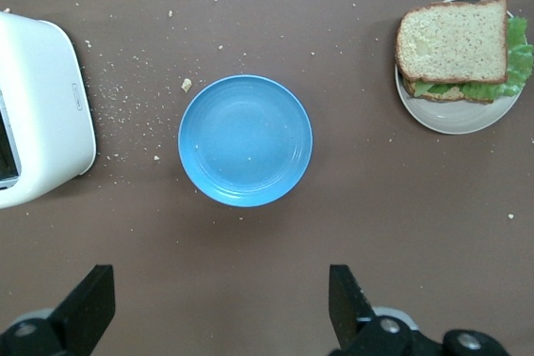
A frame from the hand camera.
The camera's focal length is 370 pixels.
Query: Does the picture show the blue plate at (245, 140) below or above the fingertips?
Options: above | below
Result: above
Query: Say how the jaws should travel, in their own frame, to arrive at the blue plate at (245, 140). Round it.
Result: right 1 centimetre, up 2 centimetres and forward 40 centimetres
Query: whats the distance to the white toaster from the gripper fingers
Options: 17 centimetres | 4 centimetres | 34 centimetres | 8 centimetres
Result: 34 centimetres
